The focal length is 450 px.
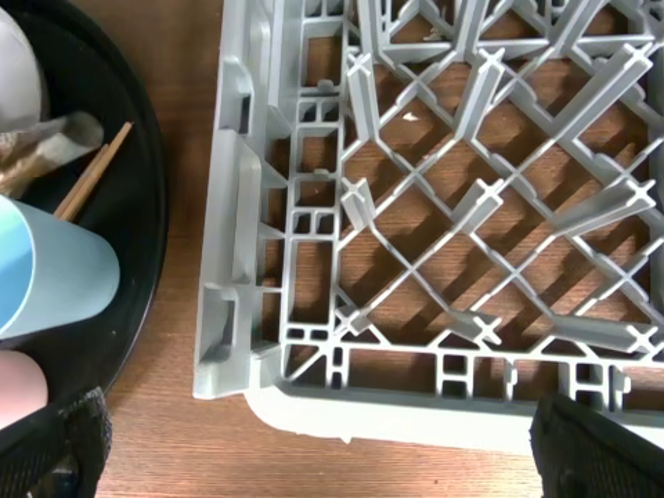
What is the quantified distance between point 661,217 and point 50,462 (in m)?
0.277

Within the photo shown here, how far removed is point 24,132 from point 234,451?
0.796ft

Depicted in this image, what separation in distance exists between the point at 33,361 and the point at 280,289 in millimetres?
180

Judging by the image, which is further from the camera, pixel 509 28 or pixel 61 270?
pixel 509 28

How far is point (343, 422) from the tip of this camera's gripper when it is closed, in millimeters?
152

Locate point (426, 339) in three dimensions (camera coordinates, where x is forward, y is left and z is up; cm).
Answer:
(26.3, -5.5, -5.3)

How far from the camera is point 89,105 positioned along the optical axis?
308 mm

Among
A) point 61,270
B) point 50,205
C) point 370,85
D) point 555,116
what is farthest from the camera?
point 50,205

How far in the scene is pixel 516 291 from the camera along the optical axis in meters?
0.259

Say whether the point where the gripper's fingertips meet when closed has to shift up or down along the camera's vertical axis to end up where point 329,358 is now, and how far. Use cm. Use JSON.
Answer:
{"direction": "down", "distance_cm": 2.7}

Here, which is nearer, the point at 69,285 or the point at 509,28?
the point at 69,285

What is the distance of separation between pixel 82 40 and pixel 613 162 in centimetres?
34.7

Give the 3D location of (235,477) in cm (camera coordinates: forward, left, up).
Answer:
(27.1, 5.9, -14.0)

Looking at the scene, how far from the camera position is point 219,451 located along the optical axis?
0.274 meters

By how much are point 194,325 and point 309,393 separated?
9.1 centimetres

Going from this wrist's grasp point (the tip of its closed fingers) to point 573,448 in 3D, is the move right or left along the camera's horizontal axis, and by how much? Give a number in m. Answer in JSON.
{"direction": "right", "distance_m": 0.046}

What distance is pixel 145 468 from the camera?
0.280 m

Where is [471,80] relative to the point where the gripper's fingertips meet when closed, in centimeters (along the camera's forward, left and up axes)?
(9.8, -6.2, 10.7)

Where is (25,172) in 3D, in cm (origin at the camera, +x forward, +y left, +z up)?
(28.7, 20.2, 5.1)

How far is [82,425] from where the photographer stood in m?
0.083

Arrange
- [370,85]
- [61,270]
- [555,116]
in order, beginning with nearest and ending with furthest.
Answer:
[370,85] < [61,270] < [555,116]

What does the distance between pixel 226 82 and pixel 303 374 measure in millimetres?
160

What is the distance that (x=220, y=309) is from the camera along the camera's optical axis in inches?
7.45

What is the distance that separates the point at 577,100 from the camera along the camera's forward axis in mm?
218

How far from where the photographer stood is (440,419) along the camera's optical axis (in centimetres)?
22.8

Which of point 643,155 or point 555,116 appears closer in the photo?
point 643,155

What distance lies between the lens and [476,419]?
8.89 inches
